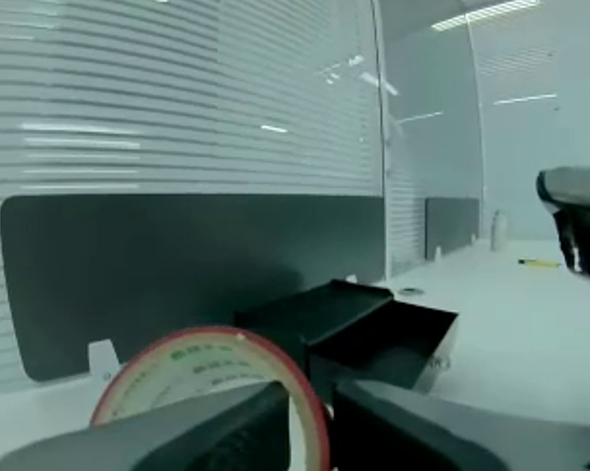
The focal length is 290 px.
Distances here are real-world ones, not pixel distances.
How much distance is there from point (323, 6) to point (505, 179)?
1.554 metres

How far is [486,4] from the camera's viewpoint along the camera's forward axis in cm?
145.4

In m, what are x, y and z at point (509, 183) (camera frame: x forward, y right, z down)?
(1.543, 1.321, -0.321)

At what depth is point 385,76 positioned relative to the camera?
2.695ft

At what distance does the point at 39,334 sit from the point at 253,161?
435 millimetres

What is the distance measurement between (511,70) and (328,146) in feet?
5.588

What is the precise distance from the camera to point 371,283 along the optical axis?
769mm

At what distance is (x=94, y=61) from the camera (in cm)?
33.9

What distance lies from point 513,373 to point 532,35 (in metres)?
2.107

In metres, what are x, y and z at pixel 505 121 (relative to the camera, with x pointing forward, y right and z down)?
(1.518, 1.316, -0.718)

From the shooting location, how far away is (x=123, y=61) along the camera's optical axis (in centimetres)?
36.7

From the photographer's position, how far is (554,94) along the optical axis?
1.281 m

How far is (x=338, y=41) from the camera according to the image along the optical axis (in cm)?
69.6

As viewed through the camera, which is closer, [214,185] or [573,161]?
[214,185]

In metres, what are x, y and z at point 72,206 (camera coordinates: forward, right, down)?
(0.312, -0.272, -0.035)

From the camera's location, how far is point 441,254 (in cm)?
110.0

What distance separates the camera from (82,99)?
0.337 metres

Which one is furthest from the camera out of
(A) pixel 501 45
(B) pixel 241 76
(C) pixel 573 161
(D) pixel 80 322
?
(A) pixel 501 45

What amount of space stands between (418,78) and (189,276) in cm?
106.7

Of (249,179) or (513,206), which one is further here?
(513,206)

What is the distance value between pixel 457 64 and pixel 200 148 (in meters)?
1.550

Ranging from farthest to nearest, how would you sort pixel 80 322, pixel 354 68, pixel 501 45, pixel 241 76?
1. pixel 501 45
2. pixel 354 68
3. pixel 241 76
4. pixel 80 322
